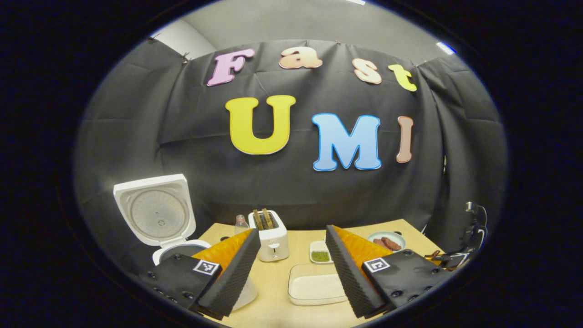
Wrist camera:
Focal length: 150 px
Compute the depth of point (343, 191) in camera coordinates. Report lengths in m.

Roughly 0.732 m

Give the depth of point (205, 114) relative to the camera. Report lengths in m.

Roughly 0.651 m

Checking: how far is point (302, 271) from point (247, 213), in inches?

Roughly 18.6 in

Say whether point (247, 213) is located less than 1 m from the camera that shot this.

Yes

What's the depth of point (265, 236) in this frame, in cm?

Roughly 46.7 cm

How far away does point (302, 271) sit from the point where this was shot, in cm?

Roughly 42.4 cm

